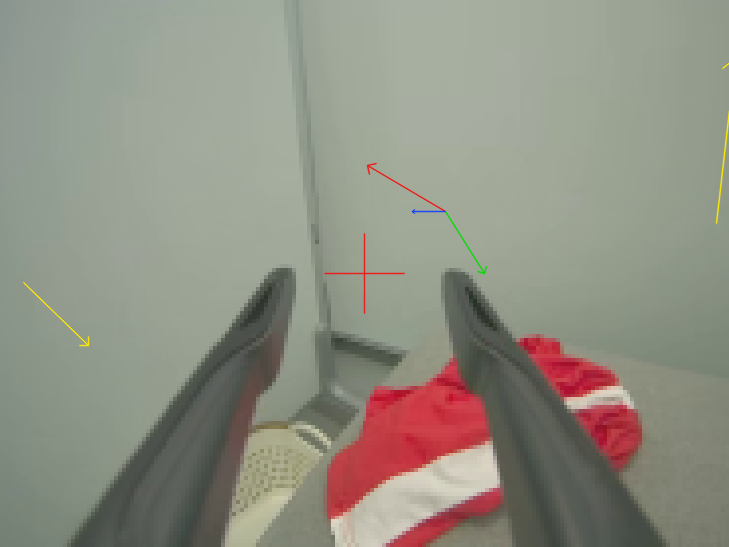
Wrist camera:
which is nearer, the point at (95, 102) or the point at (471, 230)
The point at (95, 102).

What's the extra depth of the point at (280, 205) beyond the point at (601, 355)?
~19.4 cm.

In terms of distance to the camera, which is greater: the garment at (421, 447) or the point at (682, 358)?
The point at (682, 358).

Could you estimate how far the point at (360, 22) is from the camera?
~73.9 cm.

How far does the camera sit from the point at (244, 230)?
~60.4 cm.

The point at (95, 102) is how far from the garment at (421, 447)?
~49.8 cm.

